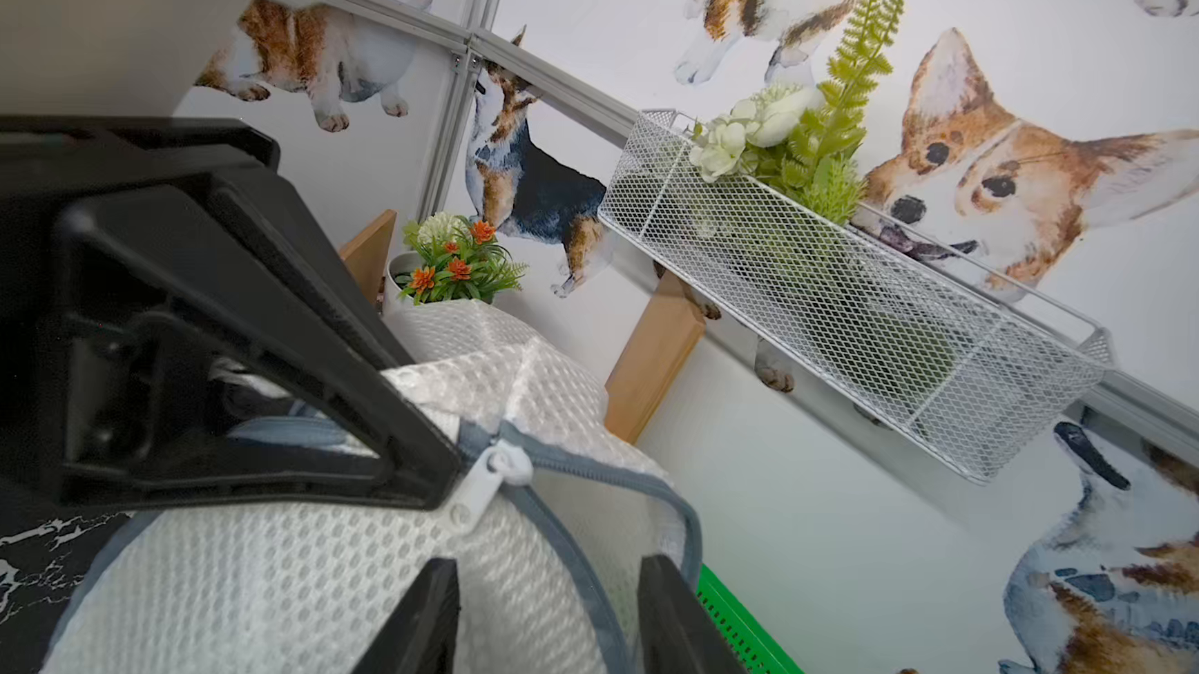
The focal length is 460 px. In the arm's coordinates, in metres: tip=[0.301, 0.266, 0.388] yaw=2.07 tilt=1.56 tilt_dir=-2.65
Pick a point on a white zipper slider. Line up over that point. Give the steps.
White zipper slider: at (492, 475)
Spot straight below the gripper: (528, 624)
Gap right in the picture ≈ -0.017 m
Gap up in the picture ≈ 0.017 m
Picture right, in the arm's axes = (cos(yaw), sin(yaw)) = (cos(2.07), sin(2.07)) = (-0.479, 0.878)
Picture up, in the arm's axes = (-sin(yaw), cos(yaw)) = (-0.878, -0.479)
Move = gap right × picture right + gap up × picture up = -0.017 × (-0.479, 0.878) + 0.017 × (-0.878, -0.479) = (-0.007, -0.023) m
Target = tip + move = (0.301, 0.266) + (-0.007, -0.023) = (0.294, 0.243) m
Distance to move = √((-0.007)² + (-0.023)²) = 0.024 m
Lined up before moving (within 0.02 m)? 0.024 ≥ 0.02, so no
